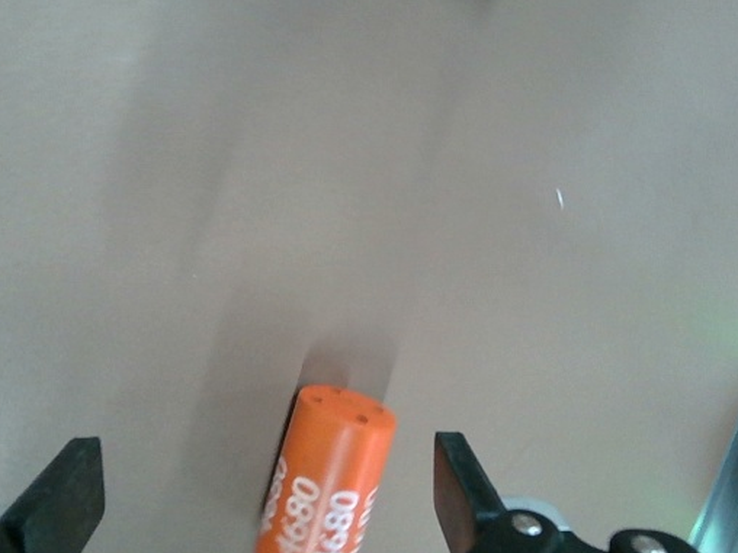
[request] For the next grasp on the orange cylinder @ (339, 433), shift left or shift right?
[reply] right
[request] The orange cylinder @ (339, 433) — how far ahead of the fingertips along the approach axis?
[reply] approximately 6.7cm
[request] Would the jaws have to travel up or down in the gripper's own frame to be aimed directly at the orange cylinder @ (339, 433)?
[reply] down
